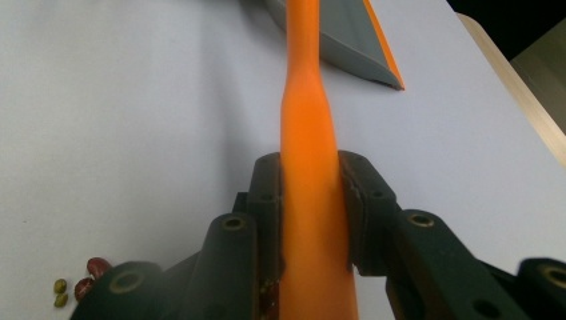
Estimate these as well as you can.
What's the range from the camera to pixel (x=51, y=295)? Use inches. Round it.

4 inches.

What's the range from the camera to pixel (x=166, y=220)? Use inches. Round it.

6 inches.

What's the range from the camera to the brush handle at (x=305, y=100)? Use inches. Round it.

4 inches.

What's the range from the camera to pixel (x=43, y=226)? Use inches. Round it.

5 inches.

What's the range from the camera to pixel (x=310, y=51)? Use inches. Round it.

4 inches.

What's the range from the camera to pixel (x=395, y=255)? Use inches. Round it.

3 inches.

